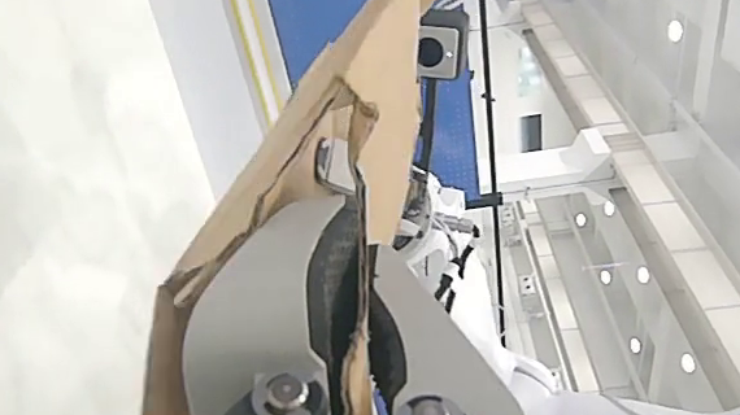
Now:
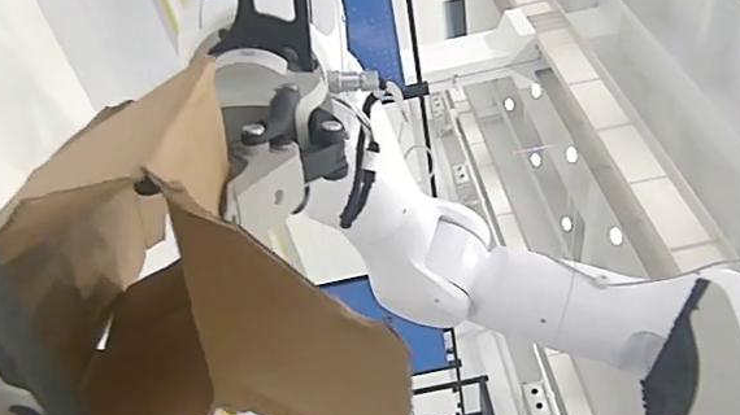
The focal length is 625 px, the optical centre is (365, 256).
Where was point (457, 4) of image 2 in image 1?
[534, 120]
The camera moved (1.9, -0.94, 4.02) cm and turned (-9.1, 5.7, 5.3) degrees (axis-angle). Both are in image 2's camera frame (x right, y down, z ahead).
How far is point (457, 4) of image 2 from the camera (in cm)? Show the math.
Match in image 1: (534, 120)
Lens distortion: small
With the camera's turn undone = (534, 120) rotated by (9.1, -5.7, -5.3) degrees = (457, 3)
Disparity in y = 3 - 4 = -1 px, too small to triangulate
Depth: about 699.4 cm
